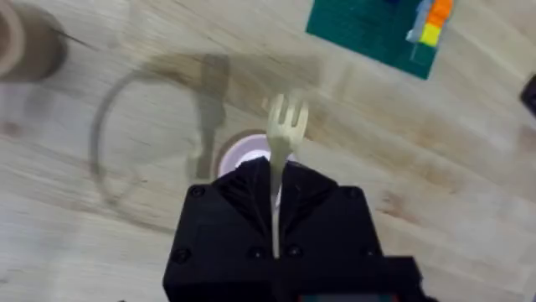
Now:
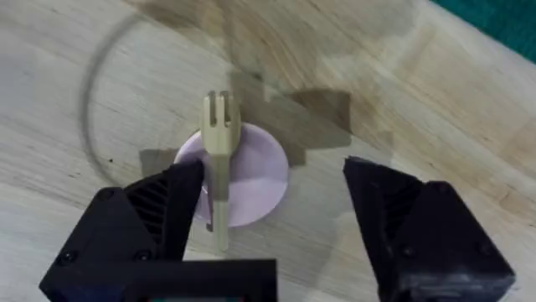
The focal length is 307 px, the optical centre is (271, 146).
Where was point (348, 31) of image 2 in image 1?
[298, 72]
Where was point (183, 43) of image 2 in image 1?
[192, 92]
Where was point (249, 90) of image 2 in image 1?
[238, 118]
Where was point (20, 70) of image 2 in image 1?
[83, 123]
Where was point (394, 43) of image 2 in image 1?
[328, 76]
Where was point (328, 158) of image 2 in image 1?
[298, 159]
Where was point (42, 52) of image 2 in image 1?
[98, 109]
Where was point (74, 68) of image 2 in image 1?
[119, 117]
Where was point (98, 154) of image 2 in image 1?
[136, 177]
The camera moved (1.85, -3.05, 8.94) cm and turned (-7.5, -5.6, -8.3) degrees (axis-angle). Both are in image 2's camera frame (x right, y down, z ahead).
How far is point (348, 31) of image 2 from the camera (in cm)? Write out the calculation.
Match in image 1: (298, 72)
Lens distortion: small
Without the rotation = (298, 72) rotated by (7.5, 5.6, 8.3) degrees = (344, 34)
Parallax in x = 344 - 348 = -4 px, too small to triangulate
Depth by eye ≈ 20.0 cm
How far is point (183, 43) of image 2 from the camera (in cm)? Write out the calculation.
Match in image 1: (192, 92)
Lens distortion: small
Without the rotation = (192, 92) rotated by (7.5, 5.6, 8.3) degrees = (233, 42)
Parallax in x = 233 - 183 = 50 px
Pixels from centre = 233 - 271 = -38 px
Depth = (focal length · move right - pixels from centre · move ahead) / parallax = (307 · 1.85 - (-38) · 8.94) / 50 = (567.95 - (-339.72)) / 50 = 907.67 / 50 = 18.2 cm
